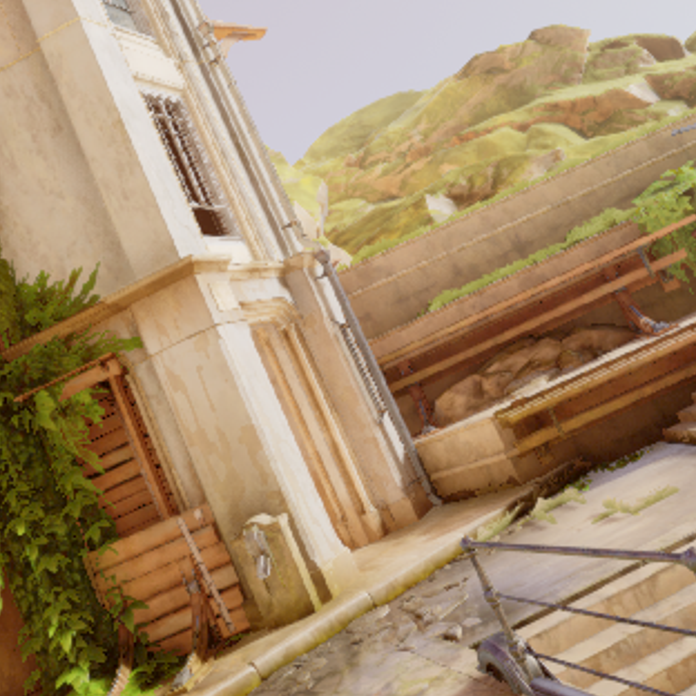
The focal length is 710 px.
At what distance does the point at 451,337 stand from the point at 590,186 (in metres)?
4.45

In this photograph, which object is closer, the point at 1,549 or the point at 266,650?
the point at 266,650

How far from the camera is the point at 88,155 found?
946 cm

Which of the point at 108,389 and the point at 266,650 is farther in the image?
the point at 108,389

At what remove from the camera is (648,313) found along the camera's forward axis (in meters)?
12.9

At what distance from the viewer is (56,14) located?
9.58 meters

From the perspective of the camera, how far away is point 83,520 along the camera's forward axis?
9402mm

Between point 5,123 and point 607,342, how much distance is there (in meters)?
10.2

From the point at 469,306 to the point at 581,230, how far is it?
278 centimetres

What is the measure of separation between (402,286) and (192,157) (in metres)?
5.03

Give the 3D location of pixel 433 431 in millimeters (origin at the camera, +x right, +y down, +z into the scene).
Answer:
(1378, 1305, 11719)

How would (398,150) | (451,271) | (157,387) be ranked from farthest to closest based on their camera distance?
(398,150) > (451,271) > (157,387)

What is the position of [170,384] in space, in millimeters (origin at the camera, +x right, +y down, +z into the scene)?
(-2268, 439, 9104)

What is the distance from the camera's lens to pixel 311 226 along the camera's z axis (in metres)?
18.3

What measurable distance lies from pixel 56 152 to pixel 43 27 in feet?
5.84

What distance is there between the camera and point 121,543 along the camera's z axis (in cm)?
923

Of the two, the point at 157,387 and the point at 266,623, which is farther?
the point at 157,387

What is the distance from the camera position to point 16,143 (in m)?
9.81

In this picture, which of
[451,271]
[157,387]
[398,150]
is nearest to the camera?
[157,387]

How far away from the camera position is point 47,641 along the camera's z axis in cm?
896

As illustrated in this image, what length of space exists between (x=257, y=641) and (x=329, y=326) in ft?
15.8

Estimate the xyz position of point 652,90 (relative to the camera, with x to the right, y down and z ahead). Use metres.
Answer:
(9.73, -8.31, 22.57)

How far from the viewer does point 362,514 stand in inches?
438
